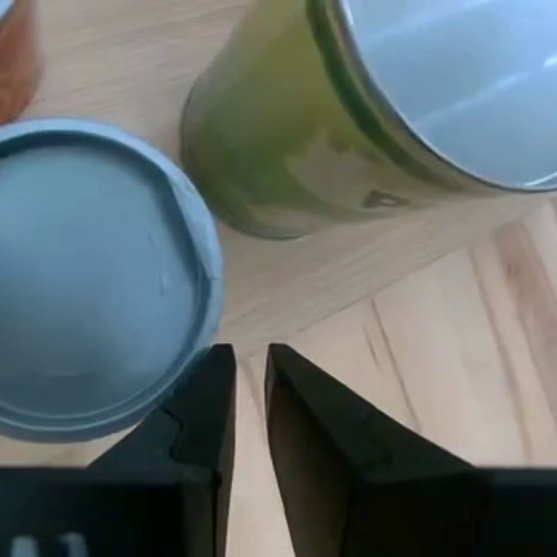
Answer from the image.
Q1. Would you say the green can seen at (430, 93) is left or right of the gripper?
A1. right

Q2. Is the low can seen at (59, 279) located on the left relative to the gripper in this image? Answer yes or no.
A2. yes

